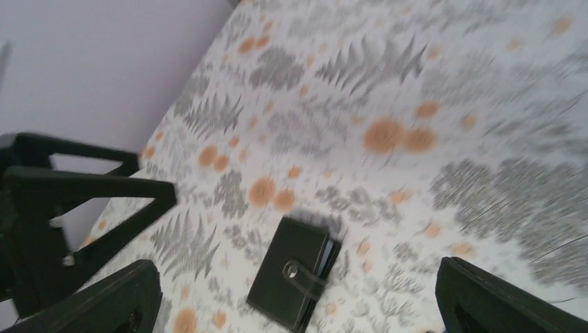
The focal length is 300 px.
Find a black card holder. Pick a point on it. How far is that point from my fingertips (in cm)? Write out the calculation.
Where the fingertips would meet: pixel (301, 275), depth ≈ 9.5 cm
Black card holder: pixel (288, 284), depth ≈ 30.5 cm
Forward = object depth - fingertip depth = 30.5 - 9.5 = 21.0 cm
Right of the fingertips ≈ -0.9 cm
Down from the fingertips ≈ 8.5 cm
Distance = sqrt(forward^2 + right^2 + down^2) = sqrt(21.0^2 + (-0.9)^2 + 8.5^2) = 22.7 cm
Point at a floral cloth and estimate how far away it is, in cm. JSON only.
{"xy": [376, 117], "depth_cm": 36.1}
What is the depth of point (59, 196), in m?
0.137
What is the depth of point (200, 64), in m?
0.644
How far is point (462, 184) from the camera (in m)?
0.282
